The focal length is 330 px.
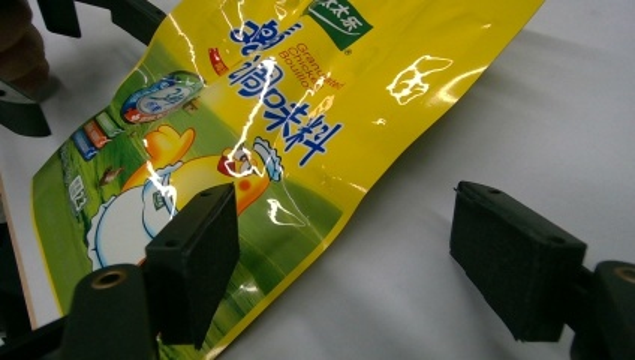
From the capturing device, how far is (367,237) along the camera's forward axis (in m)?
0.12

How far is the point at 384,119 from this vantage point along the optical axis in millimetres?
107

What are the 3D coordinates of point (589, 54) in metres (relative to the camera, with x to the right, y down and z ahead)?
(0.106, -0.049, 0.126)

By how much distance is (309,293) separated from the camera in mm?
111

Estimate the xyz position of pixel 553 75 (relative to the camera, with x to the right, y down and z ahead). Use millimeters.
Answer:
(92, -40, 126)

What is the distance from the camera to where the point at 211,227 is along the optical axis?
0.07 metres

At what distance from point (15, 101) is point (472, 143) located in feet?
0.81

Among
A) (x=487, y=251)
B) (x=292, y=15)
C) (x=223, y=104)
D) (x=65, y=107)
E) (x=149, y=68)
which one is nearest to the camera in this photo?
(x=487, y=251)

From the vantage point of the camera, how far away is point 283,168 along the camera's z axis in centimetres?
11.4

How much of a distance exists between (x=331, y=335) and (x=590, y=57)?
0.14m

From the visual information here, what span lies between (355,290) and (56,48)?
311mm

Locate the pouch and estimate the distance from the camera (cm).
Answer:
(300, 113), 12.1 cm

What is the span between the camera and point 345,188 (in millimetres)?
103

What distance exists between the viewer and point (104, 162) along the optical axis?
13.1cm

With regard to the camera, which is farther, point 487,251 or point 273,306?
point 273,306

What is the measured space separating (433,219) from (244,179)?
67mm

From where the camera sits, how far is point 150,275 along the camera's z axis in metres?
0.06

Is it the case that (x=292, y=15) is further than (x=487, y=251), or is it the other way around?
(x=292, y=15)
